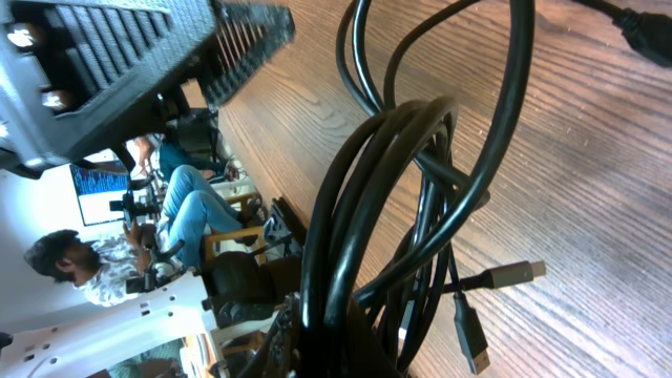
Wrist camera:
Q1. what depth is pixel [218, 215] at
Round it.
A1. 209 cm

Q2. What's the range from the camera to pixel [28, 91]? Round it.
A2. 11 cm

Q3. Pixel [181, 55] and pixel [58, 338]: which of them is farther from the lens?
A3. pixel [58, 338]

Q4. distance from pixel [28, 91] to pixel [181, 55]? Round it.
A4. 5 cm

